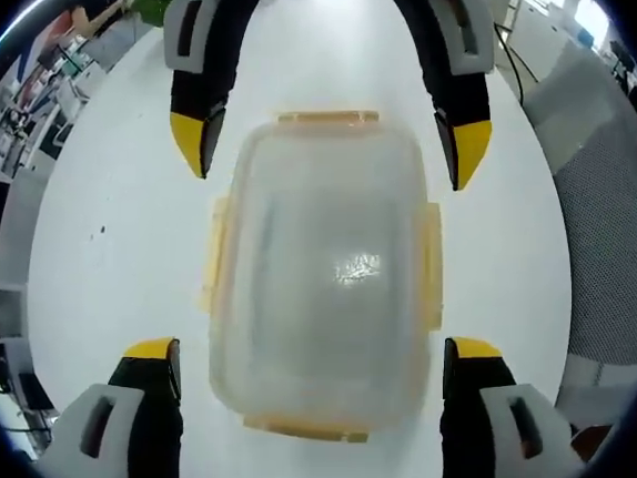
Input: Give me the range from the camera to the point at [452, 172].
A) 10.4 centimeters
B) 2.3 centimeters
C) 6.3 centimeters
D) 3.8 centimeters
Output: A
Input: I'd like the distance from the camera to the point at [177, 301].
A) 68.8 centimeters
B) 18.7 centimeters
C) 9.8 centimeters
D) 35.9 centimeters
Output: B
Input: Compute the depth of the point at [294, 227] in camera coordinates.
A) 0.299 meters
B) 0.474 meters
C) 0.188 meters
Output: C
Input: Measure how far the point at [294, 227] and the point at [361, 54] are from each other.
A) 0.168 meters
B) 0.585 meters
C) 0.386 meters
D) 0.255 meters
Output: D
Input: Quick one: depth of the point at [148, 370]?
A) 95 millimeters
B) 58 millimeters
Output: B
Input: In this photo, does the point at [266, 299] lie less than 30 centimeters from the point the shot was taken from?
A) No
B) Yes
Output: B
